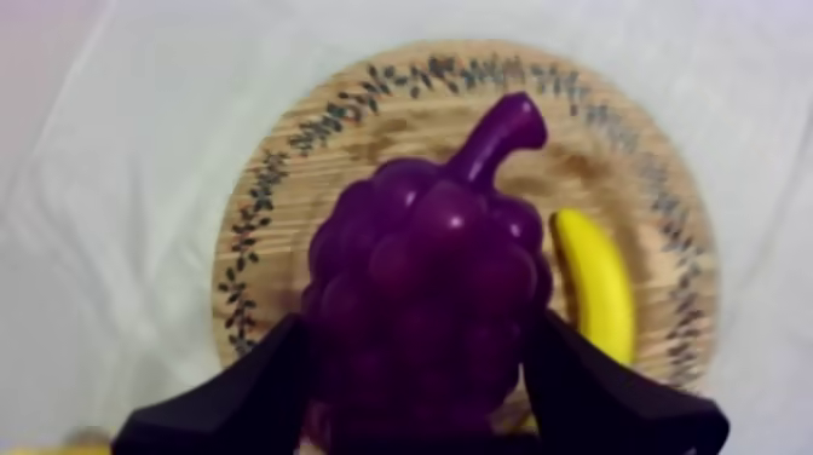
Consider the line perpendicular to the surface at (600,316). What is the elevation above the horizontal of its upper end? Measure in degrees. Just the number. 68
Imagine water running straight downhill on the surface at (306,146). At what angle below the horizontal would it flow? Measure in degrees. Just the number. 8
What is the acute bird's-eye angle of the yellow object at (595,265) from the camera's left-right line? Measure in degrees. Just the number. 77
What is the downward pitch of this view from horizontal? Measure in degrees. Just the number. 80
